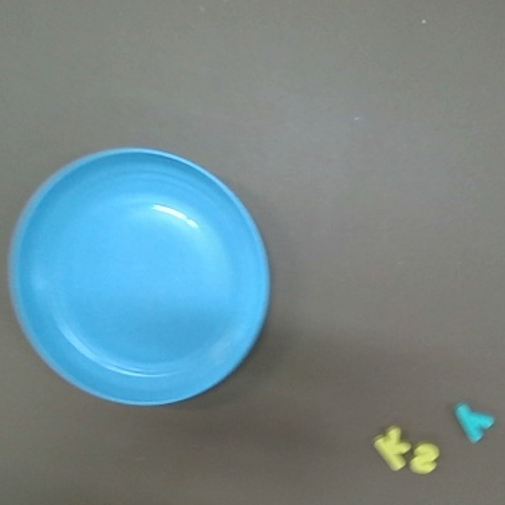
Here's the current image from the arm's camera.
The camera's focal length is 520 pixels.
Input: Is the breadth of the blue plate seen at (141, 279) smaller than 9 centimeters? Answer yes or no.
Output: no
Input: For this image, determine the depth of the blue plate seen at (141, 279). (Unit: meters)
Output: approximately 0.417 meters
